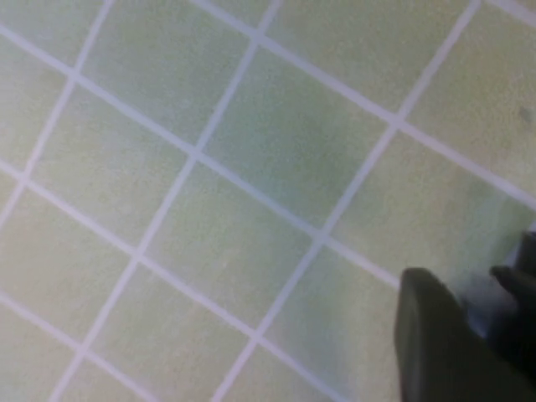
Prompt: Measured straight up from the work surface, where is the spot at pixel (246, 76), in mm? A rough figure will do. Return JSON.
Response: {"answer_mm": 0}

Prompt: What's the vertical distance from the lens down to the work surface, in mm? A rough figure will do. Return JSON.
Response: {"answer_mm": 159}

